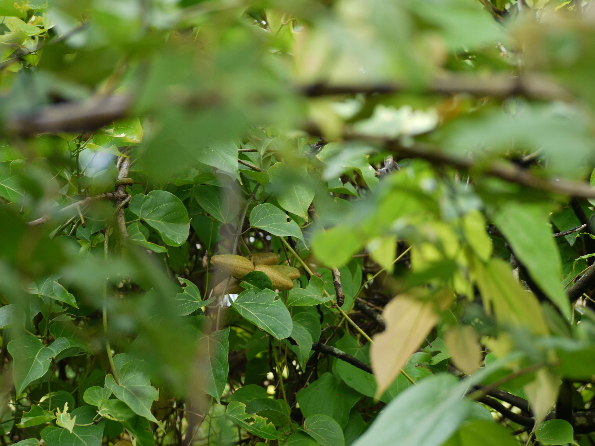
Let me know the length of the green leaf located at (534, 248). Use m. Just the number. 0.121
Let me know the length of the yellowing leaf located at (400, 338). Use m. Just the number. 0.102
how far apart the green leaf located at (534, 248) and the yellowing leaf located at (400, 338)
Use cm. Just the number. 15.2
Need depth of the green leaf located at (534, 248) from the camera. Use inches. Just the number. 22.7
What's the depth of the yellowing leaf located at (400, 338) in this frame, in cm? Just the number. 60.3
